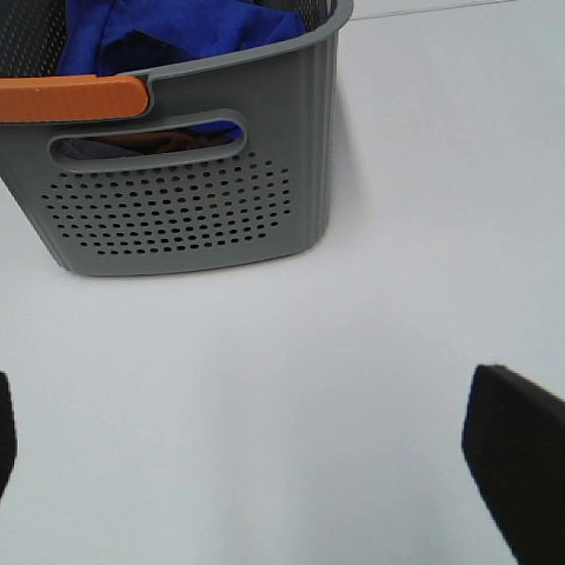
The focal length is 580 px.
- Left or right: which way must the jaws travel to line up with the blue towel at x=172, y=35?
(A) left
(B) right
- A
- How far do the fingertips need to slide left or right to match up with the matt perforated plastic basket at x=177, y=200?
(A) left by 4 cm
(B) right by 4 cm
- A
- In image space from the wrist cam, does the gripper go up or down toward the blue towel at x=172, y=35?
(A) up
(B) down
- A
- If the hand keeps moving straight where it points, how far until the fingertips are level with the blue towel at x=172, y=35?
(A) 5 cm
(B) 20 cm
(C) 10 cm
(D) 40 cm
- D
